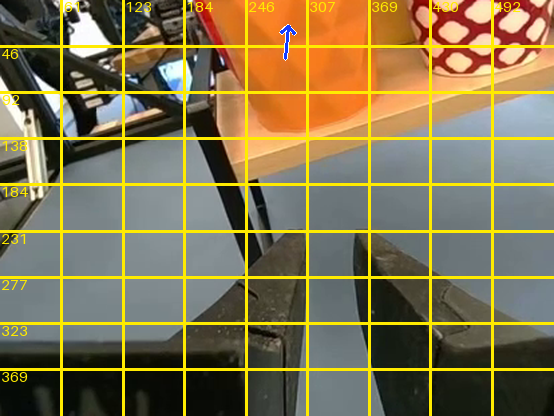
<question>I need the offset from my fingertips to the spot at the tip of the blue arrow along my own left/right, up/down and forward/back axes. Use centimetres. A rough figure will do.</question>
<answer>Estimate: 2 cm left, 5 cm up and 11 cm forward.</answer>
